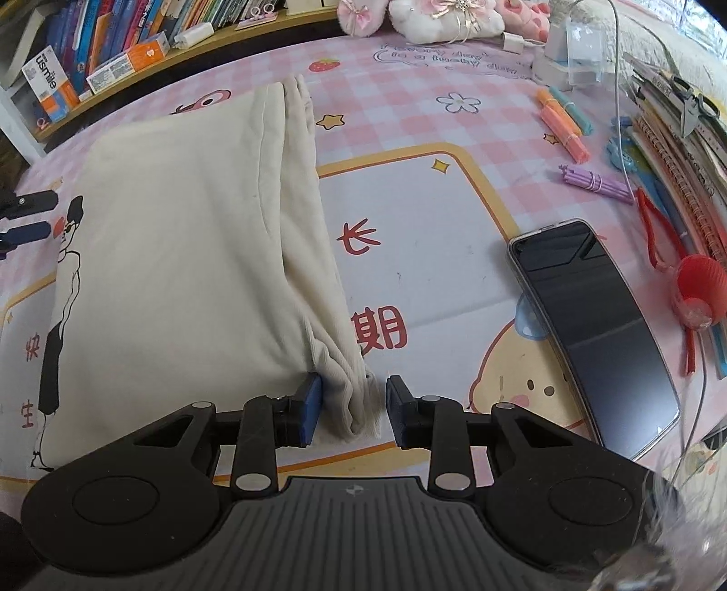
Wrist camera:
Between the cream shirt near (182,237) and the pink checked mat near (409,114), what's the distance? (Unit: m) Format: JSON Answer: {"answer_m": 0.222}
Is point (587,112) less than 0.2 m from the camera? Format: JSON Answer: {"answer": false}
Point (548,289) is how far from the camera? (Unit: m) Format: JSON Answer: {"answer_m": 0.176}
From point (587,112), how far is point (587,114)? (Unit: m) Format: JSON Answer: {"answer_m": 0.006}
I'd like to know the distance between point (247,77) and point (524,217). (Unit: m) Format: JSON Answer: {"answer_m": 0.365}
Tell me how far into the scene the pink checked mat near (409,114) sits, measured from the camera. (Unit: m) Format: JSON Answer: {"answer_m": 0.272}
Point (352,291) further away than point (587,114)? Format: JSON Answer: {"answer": false}
